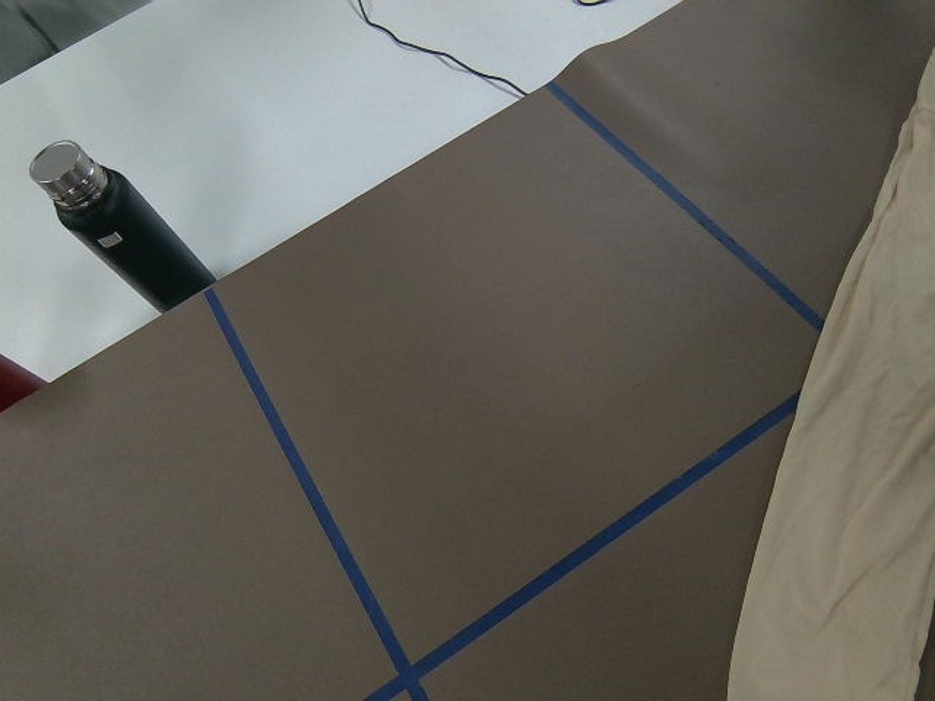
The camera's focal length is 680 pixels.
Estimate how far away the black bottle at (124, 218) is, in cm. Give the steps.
Actual span ≈ 6.6 cm
Opposite edges: (92, 251), (144, 199)
Span in pixels = sqrt((144 - 92)^2 + (251 - 199)^2) = 74 px
Distance from the camera = focal length * actual span / span in pixels = 680 * 6.6 / 74 = 60.6 cm
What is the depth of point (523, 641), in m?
0.46
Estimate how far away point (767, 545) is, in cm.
45.9
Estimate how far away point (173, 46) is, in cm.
101.6
